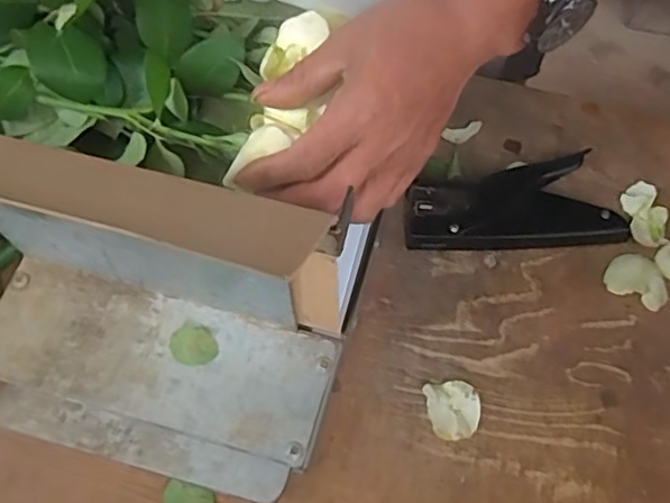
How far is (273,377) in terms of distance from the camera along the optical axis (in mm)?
398

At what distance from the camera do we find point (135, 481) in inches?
15.43

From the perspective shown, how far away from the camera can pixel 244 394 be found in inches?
15.48

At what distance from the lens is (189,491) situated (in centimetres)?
39.0

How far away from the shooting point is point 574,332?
0.438 m

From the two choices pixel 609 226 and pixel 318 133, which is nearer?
pixel 318 133

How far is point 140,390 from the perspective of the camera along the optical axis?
39.5 centimetres

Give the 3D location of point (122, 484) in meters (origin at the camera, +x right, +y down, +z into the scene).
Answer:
(-0.127, 0.140, 0.392)

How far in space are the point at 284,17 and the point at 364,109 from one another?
0.113m

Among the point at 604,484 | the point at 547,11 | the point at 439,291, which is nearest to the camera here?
the point at 547,11

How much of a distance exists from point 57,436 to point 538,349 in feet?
1.009

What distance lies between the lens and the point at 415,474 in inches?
15.71

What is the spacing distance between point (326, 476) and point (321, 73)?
24.0 cm

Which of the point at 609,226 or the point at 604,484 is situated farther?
the point at 609,226

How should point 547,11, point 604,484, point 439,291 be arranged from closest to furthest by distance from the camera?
point 547,11 → point 604,484 → point 439,291

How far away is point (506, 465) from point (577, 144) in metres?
0.255

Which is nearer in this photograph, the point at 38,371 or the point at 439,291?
the point at 38,371

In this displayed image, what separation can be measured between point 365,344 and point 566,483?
0.150 meters

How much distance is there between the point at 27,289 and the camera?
42.3cm

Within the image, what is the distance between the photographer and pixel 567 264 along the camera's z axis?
0.458m

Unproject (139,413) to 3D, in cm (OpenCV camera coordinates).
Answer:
(-11.7, 9.7, 39.0)

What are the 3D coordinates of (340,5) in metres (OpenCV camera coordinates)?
(0.003, -0.146, 0.383)

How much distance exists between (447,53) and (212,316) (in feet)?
0.702
